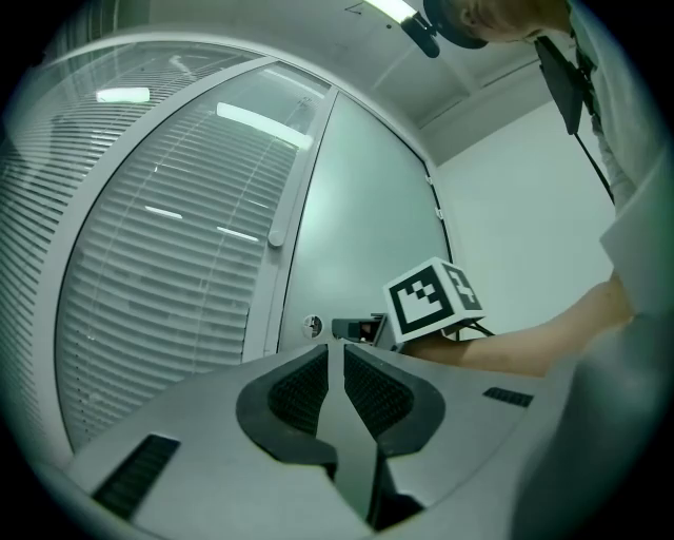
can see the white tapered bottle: no
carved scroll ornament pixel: no carved scroll ornament in this image
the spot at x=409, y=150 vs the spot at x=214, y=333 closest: the spot at x=214, y=333
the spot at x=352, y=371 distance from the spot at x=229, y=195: 35.9 cm
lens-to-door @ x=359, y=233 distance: 44.5 cm
